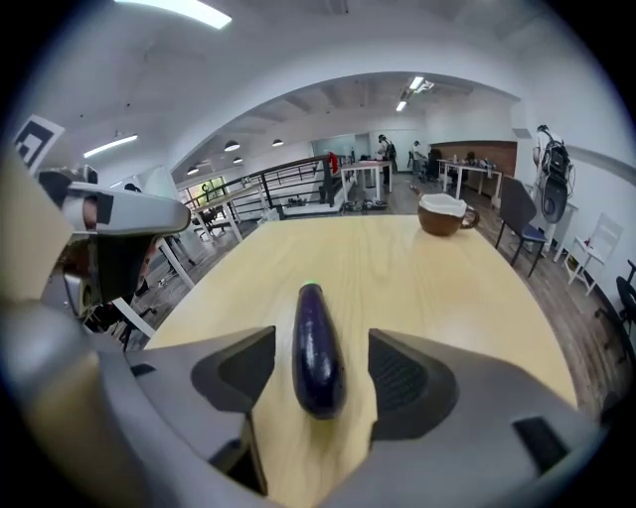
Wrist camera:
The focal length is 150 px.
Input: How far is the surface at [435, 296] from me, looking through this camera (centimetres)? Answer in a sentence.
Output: Seen from the camera, the surface at [435, 296] lies at a depth of 15.3 cm.
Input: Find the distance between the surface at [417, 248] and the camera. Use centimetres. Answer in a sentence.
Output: The camera sees the surface at [417, 248] at a depth of 23.3 cm.
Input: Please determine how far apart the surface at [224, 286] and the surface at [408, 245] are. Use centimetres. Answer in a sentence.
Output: The surface at [224, 286] and the surface at [408, 245] are 33.5 cm apart.
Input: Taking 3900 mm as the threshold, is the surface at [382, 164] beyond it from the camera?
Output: no
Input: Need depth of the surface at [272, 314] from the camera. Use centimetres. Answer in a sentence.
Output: The surface at [272, 314] appears at a camera distance of 17.6 cm.
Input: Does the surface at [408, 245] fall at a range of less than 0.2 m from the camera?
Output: no
